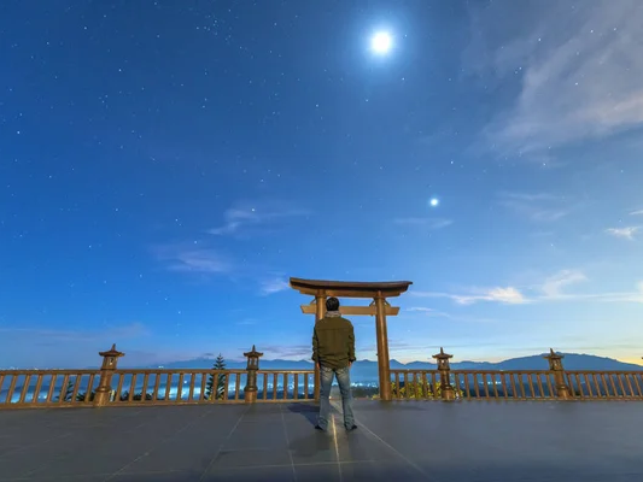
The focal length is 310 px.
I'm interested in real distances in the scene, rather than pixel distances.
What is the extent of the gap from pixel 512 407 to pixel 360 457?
5838mm

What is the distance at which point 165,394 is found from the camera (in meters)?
7.73

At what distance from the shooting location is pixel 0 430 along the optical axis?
14.7ft

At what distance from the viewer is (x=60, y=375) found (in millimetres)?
8136

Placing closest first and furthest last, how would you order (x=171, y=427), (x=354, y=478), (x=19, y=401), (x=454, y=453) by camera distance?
(x=354, y=478) → (x=454, y=453) → (x=171, y=427) → (x=19, y=401)

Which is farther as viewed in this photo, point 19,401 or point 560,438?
point 19,401

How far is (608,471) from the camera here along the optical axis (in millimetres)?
2291

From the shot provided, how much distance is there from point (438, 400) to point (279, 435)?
6.00 meters

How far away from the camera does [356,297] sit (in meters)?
9.42

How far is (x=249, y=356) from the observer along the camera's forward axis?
822 cm

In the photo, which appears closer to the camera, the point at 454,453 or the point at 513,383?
the point at 454,453

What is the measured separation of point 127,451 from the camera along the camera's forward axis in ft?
10.4

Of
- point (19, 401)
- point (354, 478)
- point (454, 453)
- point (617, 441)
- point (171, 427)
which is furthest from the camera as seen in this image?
point (19, 401)

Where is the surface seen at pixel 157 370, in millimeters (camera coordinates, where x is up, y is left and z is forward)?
(-3503, 4261, 8170)

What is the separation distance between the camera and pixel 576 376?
864 cm

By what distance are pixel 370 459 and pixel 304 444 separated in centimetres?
92

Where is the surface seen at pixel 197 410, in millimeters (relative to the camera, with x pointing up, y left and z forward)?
(-3731, 2644, 6659)

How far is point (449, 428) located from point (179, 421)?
4.30 metres

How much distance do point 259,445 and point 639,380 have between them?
40.0 feet

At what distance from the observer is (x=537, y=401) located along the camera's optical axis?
8071 mm

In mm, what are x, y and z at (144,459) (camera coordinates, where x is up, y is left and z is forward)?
(-2019, 1593, 2819)

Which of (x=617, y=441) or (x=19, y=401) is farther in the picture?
(x=19, y=401)

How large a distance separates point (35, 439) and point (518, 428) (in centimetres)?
631
